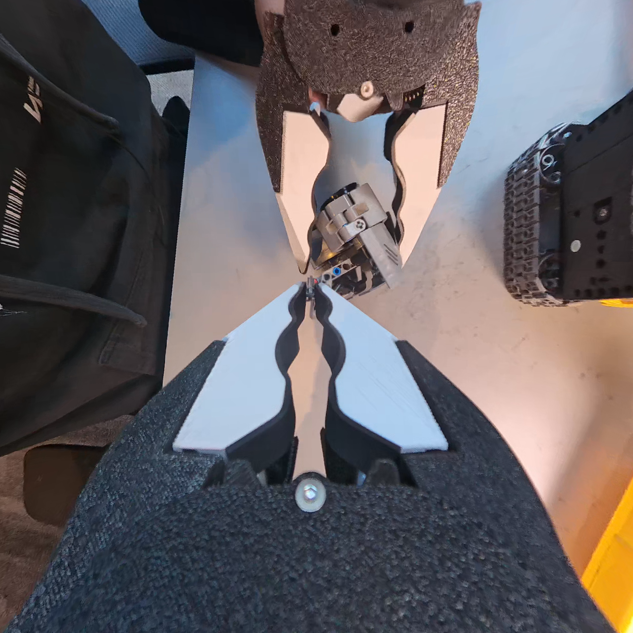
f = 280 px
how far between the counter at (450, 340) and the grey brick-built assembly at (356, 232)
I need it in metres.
The distance of the counter at (450, 340) from the grey brick-built assembly at (356, 232) is about 0.137 meters.
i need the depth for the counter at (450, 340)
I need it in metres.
From the viewpoint of this photo, the counter at (450, 340) is 0.240 meters away.
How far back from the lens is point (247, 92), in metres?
Point (247, 92) sits 0.250 meters from the camera.
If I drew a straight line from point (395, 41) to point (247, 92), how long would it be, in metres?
The real-world distance between point (395, 41) and point (247, 92) is approximately 0.187 meters.
